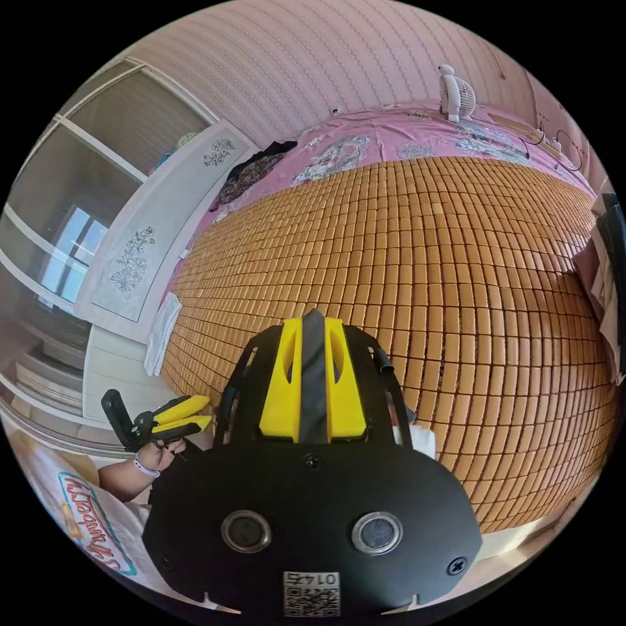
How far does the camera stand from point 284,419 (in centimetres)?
6.1

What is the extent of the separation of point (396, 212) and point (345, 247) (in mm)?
131

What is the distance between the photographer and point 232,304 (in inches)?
17.69

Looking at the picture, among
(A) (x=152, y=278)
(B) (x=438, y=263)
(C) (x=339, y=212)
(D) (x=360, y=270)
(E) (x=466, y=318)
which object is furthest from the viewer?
(A) (x=152, y=278)

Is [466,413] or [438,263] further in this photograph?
[438,263]

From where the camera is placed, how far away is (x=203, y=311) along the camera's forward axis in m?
0.52

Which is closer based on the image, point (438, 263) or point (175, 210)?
point (438, 263)

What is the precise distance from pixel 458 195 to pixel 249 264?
539 millimetres

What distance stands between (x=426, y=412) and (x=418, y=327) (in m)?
0.11

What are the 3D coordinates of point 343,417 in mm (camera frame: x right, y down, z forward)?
(11, 36, 61)

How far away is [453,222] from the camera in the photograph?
0.24m

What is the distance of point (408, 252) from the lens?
27.4cm

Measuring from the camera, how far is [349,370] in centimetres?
8.0

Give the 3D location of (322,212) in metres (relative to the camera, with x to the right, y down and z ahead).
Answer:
(0.022, -0.273, 0.418)

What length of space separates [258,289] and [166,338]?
54.2cm

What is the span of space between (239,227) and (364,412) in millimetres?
764

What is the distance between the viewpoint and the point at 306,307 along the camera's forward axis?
33.6 centimetres

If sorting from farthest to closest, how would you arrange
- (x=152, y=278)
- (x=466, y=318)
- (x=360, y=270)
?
(x=152, y=278), (x=360, y=270), (x=466, y=318)

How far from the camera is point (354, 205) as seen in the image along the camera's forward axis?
1.219ft

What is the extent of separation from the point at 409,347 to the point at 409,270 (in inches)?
4.88

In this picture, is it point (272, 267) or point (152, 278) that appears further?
point (152, 278)

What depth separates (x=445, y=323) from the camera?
0.685 ft

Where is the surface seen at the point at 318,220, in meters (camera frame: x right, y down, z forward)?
(0.012, -0.246, 0.413)
